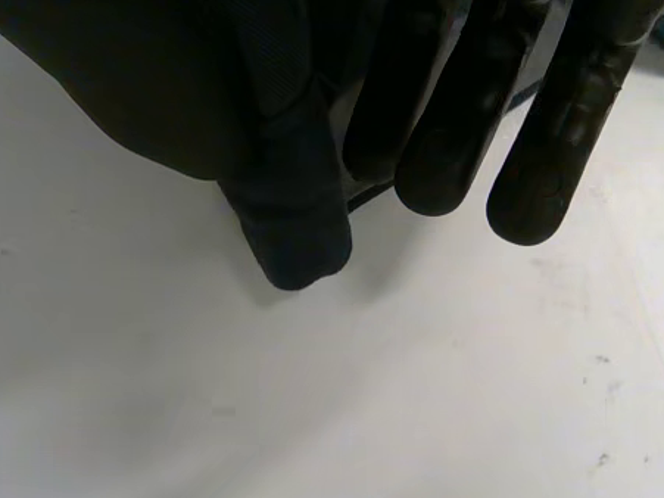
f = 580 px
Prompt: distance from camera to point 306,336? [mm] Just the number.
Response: 156

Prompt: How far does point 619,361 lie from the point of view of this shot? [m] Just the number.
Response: 0.212

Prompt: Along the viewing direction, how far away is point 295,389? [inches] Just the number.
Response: 6.0

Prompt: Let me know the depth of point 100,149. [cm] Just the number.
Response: 14.1

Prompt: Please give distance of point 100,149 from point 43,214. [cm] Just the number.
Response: 2.1

